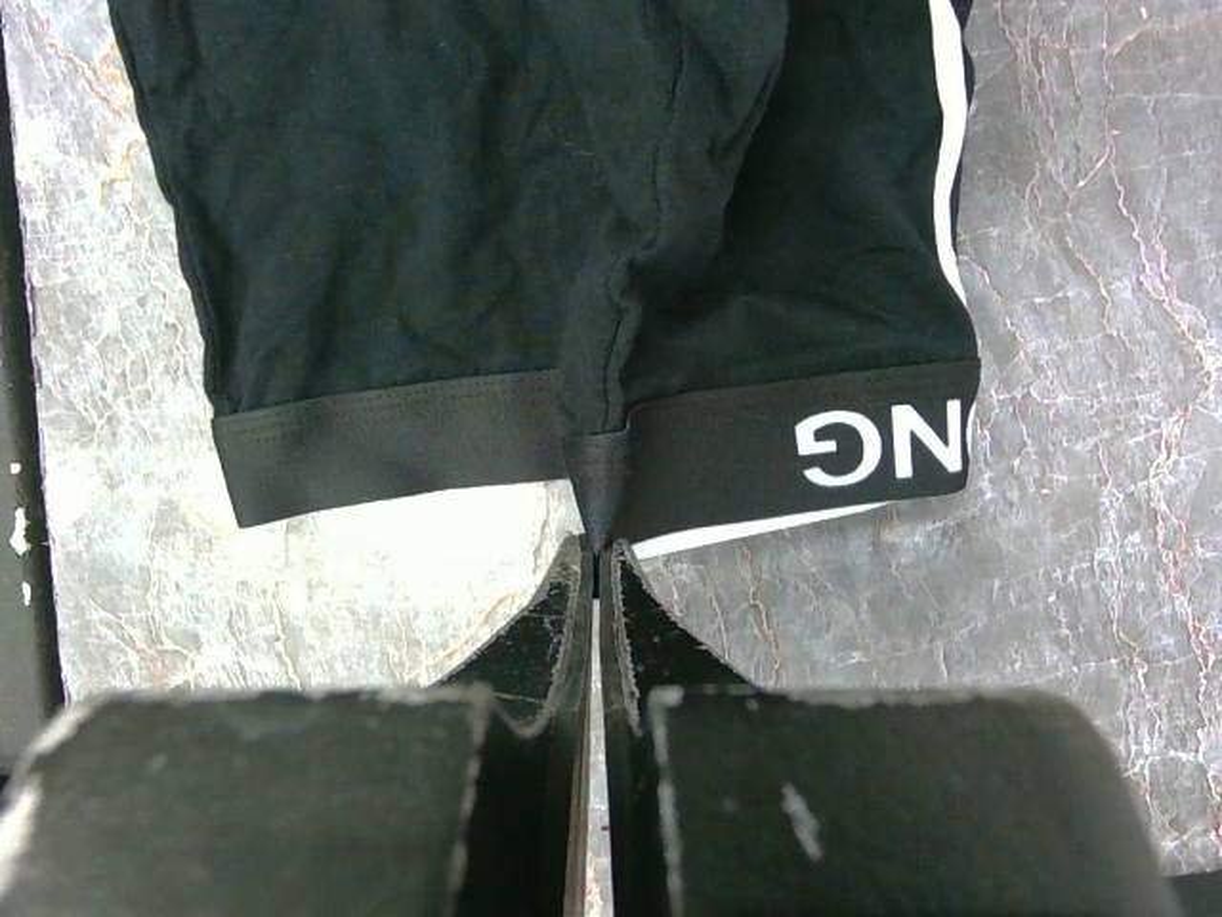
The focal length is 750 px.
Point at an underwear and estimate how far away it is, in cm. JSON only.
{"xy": [753, 258], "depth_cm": 17.4}
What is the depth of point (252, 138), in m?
0.191
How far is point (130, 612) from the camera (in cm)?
21.5
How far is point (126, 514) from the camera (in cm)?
21.1
